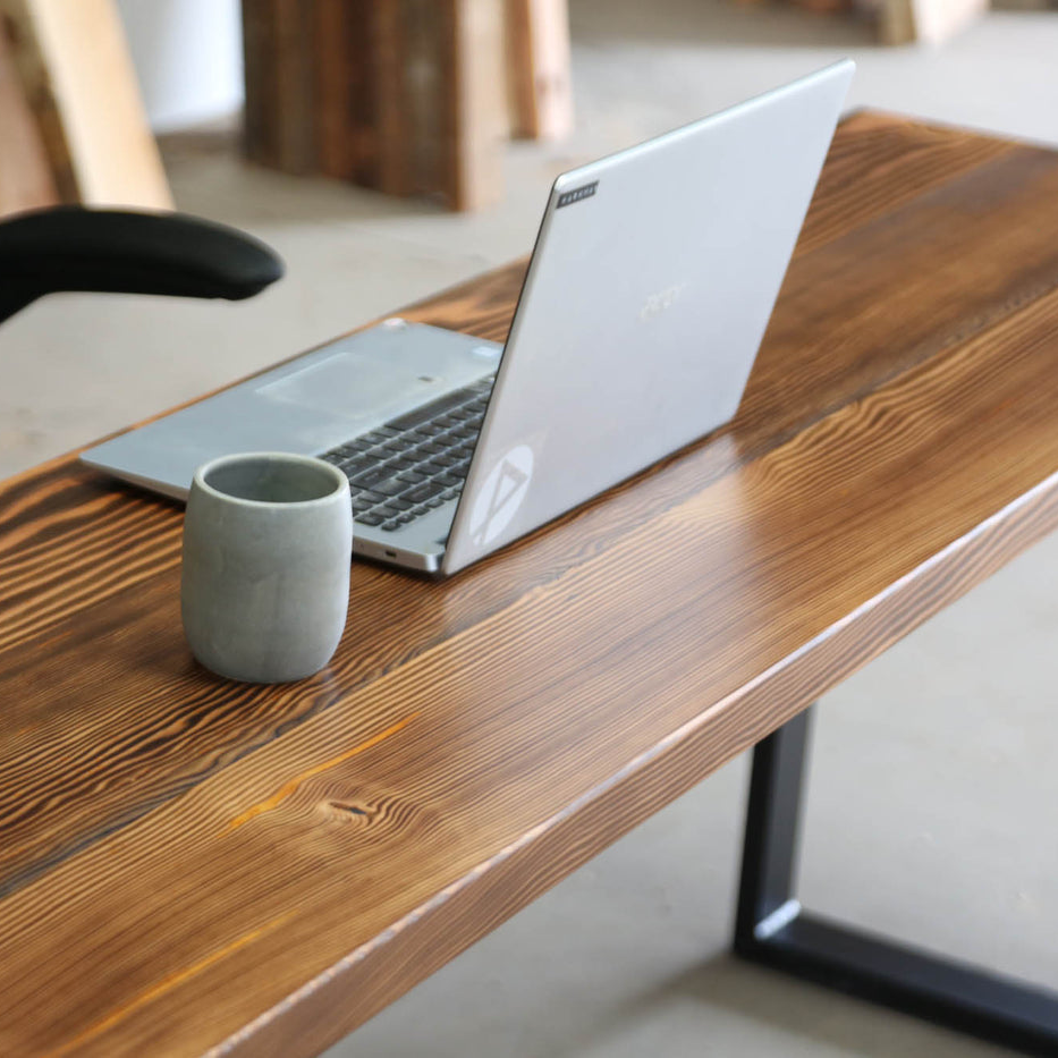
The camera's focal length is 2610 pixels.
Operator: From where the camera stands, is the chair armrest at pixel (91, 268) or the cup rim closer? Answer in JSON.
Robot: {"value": "cup rim"}
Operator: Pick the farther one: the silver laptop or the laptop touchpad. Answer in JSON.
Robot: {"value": "laptop touchpad"}
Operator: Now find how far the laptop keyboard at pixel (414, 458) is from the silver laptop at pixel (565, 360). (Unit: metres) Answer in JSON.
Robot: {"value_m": 0.16}
